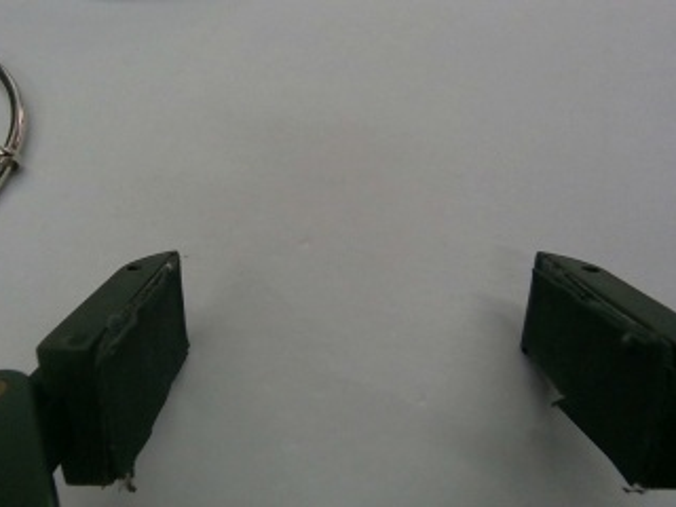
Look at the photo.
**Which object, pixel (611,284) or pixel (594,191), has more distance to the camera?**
pixel (594,191)

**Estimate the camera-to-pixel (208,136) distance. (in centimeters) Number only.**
13.2

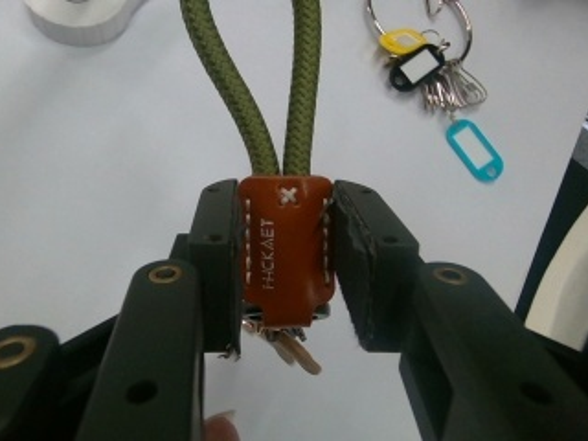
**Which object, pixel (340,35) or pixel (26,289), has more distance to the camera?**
pixel (340,35)

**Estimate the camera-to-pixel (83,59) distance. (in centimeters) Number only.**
22.3

